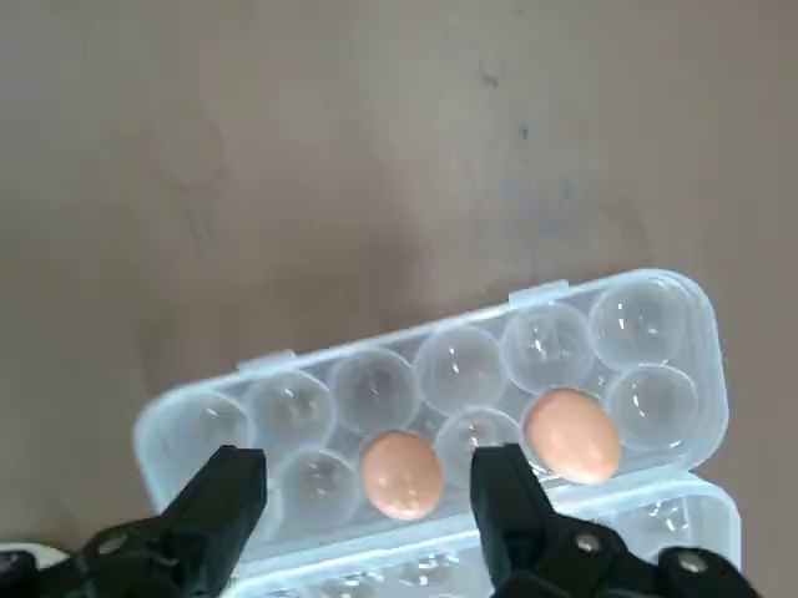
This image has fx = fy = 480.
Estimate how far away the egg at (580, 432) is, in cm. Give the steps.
Actual size ≈ 4.0 cm
Edges: (543, 461), (605, 414)
Size in pixels = √((605 - 543)² + (461 - 414)²) = 78 px
Distance from the camera = focal length · actual size / size in pixels = 480 · 4.0 / 78 = 24.6 cm
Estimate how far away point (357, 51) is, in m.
0.257
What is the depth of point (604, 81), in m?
0.256
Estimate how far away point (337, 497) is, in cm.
27.6
